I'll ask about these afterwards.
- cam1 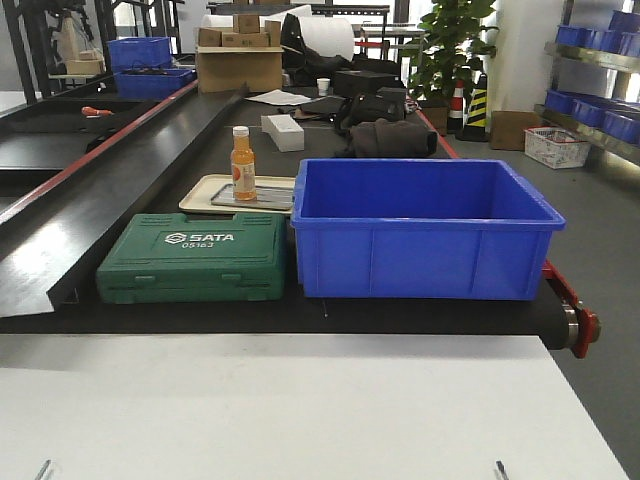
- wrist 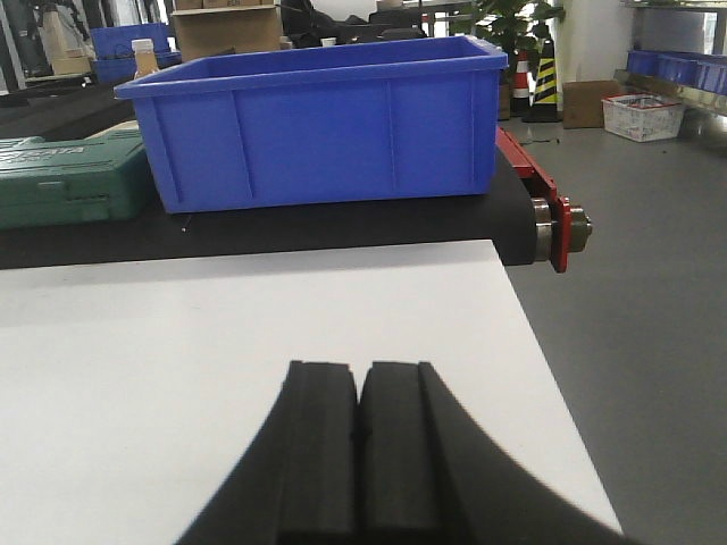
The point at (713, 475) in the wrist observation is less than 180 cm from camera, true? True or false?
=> true
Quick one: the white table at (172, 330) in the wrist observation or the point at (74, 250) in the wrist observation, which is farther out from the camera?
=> the point at (74, 250) in the wrist observation
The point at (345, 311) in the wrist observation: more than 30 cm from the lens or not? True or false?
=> true
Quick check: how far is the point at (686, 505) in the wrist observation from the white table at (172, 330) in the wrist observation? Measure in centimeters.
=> 113.1 cm
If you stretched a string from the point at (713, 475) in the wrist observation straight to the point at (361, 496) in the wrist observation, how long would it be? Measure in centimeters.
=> 144.9 cm
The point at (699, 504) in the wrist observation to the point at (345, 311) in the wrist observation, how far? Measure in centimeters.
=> 102.6 cm
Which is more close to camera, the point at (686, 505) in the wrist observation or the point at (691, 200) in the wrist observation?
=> the point at (686, 505) in the wrist observation
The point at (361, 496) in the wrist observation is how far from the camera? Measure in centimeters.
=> 8.0 cm
